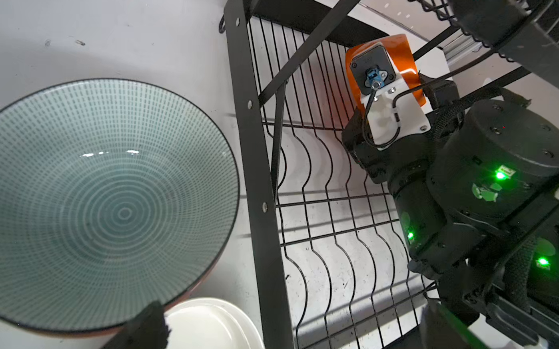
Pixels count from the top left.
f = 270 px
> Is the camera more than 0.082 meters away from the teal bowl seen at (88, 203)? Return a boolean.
true
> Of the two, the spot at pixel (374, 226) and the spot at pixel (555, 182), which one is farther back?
The spot at pixel (374, 226) lies farther out.
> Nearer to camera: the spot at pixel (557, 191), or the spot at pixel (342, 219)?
Closer: the spot at pixel (557, 191)
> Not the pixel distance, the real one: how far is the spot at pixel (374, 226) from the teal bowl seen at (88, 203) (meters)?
That's roughly 0.320 meters.
